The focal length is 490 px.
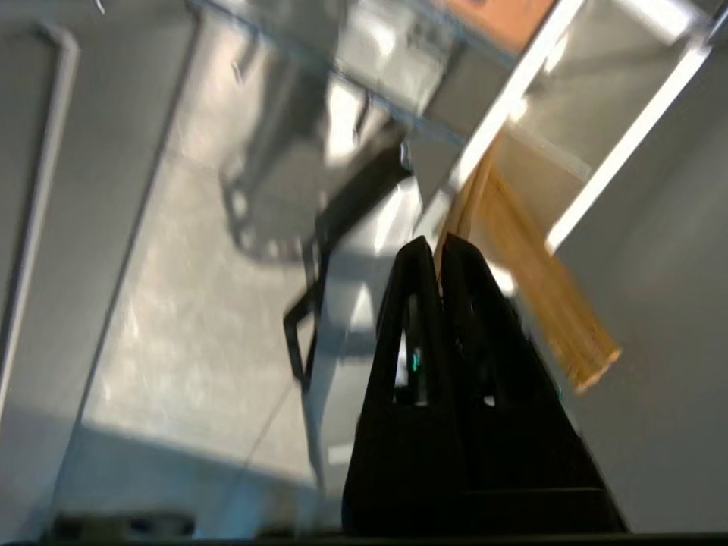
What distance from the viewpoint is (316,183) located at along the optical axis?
2.750 ft

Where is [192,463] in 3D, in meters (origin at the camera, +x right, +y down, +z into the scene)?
(-0.392, 0.440, 1.155)

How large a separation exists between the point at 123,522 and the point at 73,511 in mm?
114

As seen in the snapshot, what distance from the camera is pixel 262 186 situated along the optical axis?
839mm

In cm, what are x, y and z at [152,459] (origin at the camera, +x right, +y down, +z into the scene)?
(-47.6, 42.2, 114.1)

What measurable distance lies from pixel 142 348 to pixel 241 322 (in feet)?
0.66

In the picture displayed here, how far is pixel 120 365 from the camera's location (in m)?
1.01

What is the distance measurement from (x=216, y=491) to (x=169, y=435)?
214 millimetres

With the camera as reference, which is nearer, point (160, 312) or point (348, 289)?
point (348, 289)

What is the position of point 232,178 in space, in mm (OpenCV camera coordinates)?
(-215, -155, 830)

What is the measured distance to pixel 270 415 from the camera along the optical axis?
110.1cm

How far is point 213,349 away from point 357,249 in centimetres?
49.4

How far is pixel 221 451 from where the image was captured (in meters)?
1.14

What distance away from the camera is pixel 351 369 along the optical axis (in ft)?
2.38

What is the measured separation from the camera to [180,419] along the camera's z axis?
1.09m

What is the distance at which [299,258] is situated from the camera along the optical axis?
905 millimetres

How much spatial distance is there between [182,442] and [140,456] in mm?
102

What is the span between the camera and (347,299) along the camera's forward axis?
673mm

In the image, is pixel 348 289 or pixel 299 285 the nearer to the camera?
pixel 348 289

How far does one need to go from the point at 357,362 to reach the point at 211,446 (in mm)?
590

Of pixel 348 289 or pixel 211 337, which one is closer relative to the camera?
pixel 348 289
